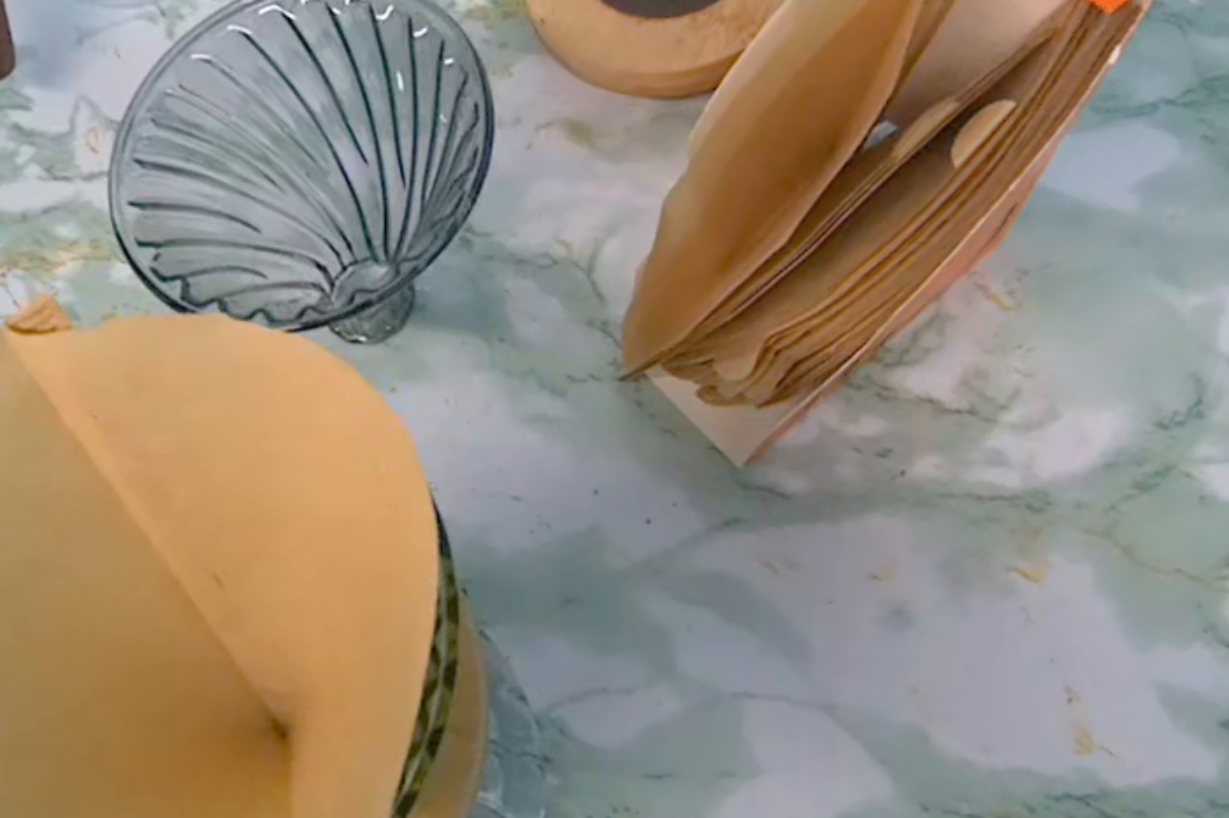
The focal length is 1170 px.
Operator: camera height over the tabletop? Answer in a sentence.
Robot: It's 33.4 cm up.
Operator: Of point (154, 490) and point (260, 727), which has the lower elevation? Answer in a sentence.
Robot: Point (260, 727) is lower.
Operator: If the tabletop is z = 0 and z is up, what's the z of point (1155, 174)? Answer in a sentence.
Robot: It's 0.0 cm up.
